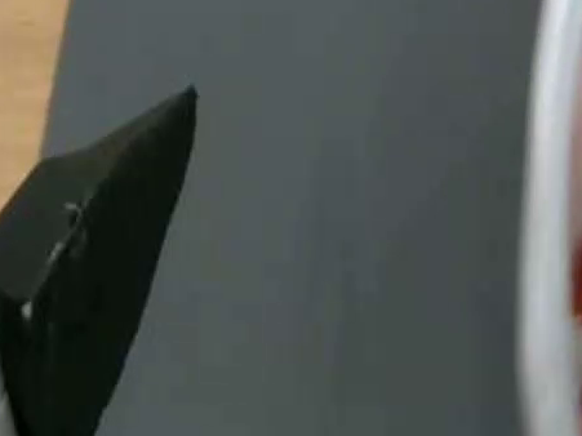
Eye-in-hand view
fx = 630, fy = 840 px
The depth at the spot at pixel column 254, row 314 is 19.8 centimeters.
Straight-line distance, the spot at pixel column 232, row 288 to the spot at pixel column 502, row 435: 8.6 centimeters.
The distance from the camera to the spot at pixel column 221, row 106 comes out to 22.1 centimeters.
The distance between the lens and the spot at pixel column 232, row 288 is 20.2 centimeters.
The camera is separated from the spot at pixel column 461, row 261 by 18.7 centimeters.
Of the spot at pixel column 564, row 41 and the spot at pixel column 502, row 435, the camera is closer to the spot at pixel column 564, row 41.
